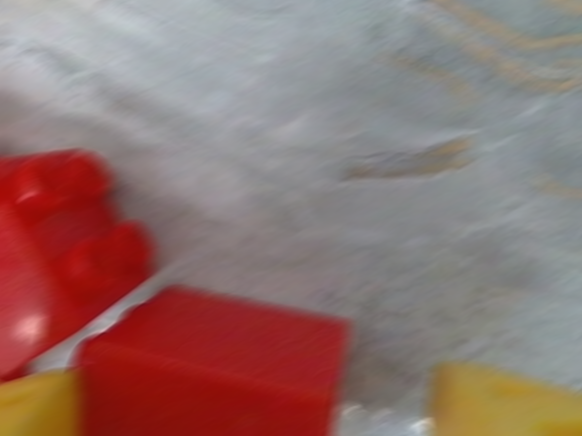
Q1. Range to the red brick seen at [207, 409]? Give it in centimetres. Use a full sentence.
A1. In this image, the depth of the red brick seen at [207, 409] is roughly 8.4 centimeters.

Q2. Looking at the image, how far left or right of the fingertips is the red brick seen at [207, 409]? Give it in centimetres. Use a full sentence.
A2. Taken left-right from the claw, the red brick seen at [207, 409] is located 0.8 centimeters to the left.

